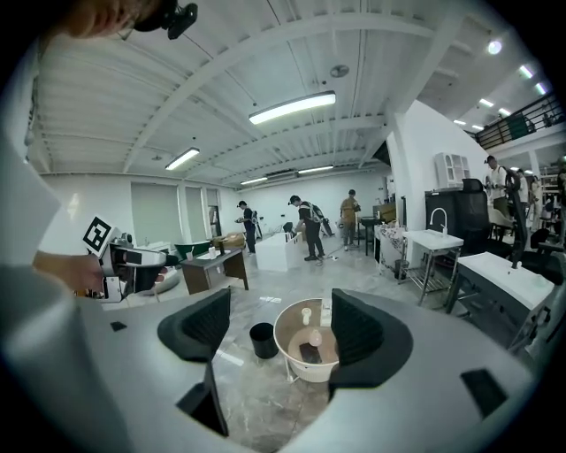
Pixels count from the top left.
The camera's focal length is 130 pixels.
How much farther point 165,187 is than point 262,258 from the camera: 51 centimetres.
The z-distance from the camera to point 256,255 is 289 centimetres.
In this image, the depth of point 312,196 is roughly 505 centimetres.
